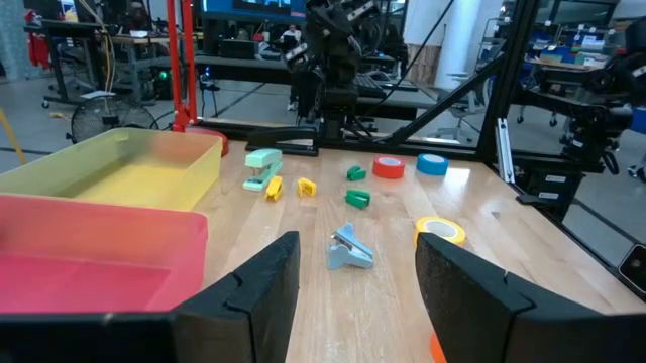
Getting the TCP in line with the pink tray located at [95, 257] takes 25.7 cm to the left and 13.6 cm down.
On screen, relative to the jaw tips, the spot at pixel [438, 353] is lower.
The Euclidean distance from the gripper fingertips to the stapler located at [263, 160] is 44.3 cm.
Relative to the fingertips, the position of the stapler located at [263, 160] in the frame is higher.
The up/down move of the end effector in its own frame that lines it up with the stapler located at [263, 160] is 9.0 cm down.
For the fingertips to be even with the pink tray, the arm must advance 20.2 cm.
